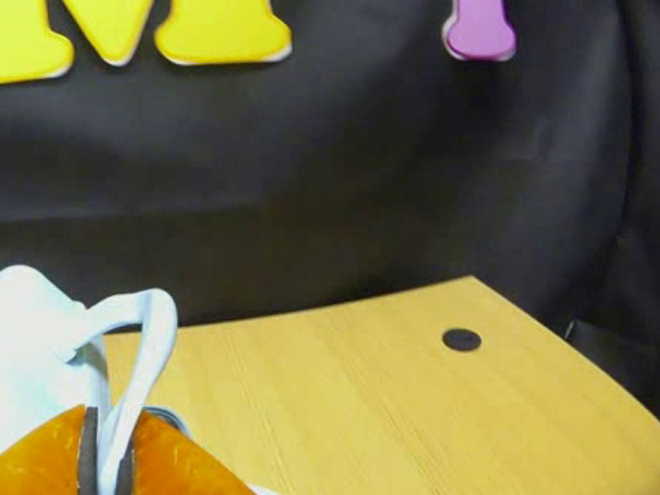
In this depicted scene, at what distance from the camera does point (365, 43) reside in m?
0.589

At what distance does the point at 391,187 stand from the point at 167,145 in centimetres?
32.2

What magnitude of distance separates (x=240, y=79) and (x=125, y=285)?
1.064ft

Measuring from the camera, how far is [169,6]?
462 mm

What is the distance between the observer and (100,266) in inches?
20.98

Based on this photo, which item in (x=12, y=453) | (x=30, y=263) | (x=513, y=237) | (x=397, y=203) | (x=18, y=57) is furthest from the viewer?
(x=513, y=237)

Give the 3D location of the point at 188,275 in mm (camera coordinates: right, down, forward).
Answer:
(-179, 41, 590)

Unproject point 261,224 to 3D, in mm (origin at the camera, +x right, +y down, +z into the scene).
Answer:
(-88, -34, 609)

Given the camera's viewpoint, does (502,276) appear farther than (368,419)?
Yes

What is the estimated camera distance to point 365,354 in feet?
1.915

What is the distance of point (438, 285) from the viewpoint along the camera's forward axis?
29.94 inches

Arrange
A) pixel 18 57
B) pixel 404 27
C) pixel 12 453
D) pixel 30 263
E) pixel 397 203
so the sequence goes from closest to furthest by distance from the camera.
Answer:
pixel 12 453 < pixel 18 57 < pixel 30 263 < pixel 404 27 < pixel 397 203

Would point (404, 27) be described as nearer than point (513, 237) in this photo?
Yes

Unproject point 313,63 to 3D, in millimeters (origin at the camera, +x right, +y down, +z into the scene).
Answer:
(-5, -257, 566)

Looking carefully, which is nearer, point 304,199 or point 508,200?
point 304,199

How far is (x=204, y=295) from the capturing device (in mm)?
613

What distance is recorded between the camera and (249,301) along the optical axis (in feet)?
2.118

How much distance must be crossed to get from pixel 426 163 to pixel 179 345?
44.7 centimetres

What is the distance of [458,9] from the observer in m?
0.640

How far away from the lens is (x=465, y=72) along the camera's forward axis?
2.217ft

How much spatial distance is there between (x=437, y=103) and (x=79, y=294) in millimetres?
580

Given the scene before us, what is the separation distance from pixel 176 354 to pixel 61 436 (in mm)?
465

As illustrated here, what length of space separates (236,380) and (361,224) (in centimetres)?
29.8
